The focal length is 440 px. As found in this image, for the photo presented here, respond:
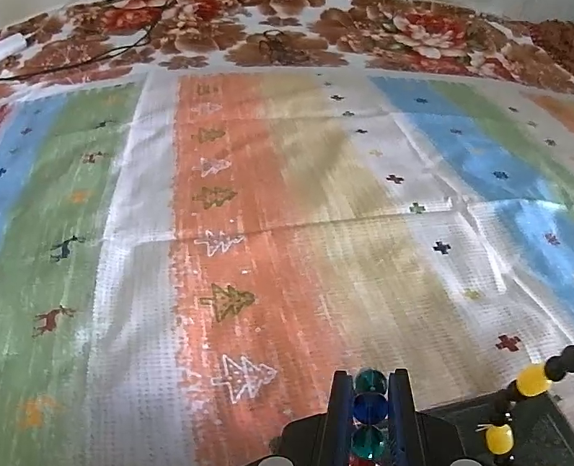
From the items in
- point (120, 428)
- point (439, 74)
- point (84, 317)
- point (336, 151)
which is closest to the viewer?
point (120, 428)

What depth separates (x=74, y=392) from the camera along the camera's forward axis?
0.253 metres

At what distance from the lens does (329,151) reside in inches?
20.18

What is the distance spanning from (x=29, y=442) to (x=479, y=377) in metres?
0.303

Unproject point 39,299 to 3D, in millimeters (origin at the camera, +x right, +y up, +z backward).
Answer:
(-204, -47, -318)

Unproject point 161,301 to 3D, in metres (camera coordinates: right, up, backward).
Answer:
(-0.096, -0.049, -0.323)

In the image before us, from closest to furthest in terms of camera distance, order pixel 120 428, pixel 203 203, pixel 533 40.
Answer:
pixel 120 428
pixel 203 203
pixel 533 40

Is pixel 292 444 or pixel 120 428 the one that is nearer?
pixel 292 444

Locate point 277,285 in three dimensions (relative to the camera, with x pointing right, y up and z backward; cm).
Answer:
(-0.7, -4.0, -34.6)

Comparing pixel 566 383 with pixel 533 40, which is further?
pixel 533 40

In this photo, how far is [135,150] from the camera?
504 millimetres

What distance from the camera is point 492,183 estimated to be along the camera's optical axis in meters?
0.475

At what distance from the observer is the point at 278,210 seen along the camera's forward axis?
41.9cm

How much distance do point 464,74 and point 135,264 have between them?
76.7 cm

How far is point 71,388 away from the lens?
25.6 cm

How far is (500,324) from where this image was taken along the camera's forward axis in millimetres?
310

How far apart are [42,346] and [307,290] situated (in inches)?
8.26

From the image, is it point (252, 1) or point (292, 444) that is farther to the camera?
point (252, 1)

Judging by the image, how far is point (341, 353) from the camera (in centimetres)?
29.5

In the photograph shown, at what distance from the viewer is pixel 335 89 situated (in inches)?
26.51

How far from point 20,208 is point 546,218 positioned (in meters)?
0.574

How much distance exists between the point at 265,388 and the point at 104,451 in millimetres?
111

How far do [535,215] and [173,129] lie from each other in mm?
445
